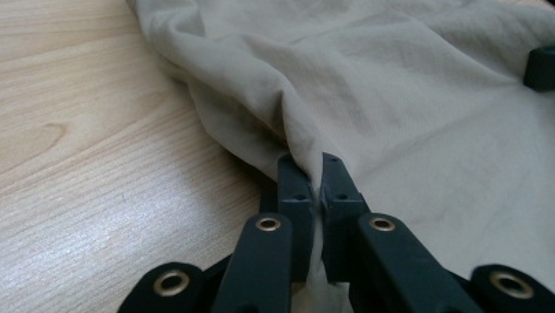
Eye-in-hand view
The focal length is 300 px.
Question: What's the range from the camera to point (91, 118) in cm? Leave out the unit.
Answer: 14.6

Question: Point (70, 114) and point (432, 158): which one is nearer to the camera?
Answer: point (70, 114)

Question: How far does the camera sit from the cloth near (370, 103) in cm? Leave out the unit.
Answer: 16.9

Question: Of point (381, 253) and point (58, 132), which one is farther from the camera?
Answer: point (58, 132)

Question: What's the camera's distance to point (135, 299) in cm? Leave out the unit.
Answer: 5.4

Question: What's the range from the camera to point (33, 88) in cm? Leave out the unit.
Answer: 14.7

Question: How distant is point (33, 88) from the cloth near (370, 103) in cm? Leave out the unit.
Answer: 17.5

